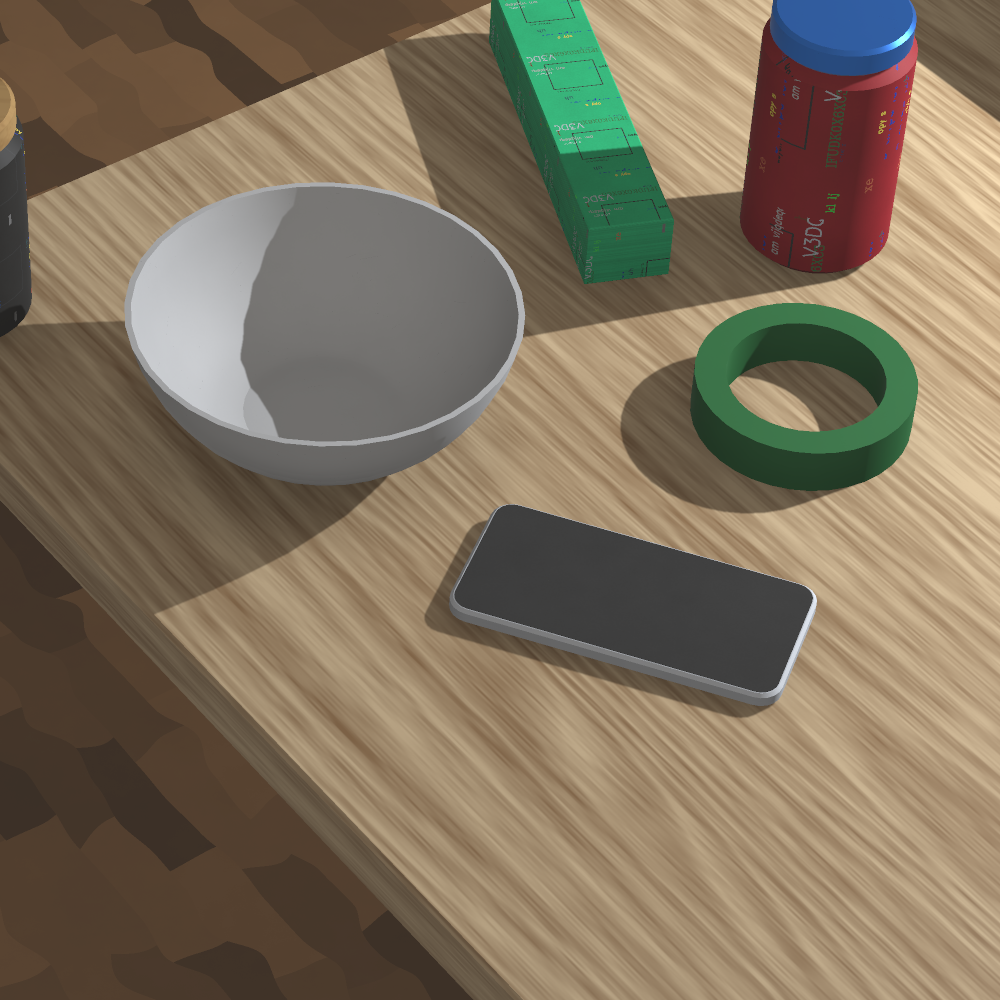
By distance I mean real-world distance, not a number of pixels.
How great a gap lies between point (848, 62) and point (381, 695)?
383 millimetres

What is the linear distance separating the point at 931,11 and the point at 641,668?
52.9 cm

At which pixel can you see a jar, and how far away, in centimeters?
(828, 131), 172.4 centimeters

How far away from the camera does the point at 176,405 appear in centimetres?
160.9

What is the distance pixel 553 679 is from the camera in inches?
62.44

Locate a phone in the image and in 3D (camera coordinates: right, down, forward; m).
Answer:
(634, 604), at (0.060, 0.047, 1.610)

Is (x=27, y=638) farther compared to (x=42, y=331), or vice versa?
(x=27, y=638)

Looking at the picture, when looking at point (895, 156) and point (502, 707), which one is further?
point (895, 156)

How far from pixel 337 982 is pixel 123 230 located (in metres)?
0.693

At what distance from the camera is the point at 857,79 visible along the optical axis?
5.600ft

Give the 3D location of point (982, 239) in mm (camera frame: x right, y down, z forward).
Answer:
(243, -131, 1819)

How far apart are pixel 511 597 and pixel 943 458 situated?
232mm

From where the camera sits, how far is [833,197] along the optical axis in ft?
5.746

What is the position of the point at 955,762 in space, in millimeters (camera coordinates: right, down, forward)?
(197, 114, 1562)

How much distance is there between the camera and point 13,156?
5.450 ft

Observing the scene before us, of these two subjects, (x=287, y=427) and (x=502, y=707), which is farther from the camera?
(x=287, y=427)

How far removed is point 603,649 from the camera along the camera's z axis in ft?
5.215

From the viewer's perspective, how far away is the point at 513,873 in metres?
1.505

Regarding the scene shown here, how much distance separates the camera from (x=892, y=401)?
5.551 feet
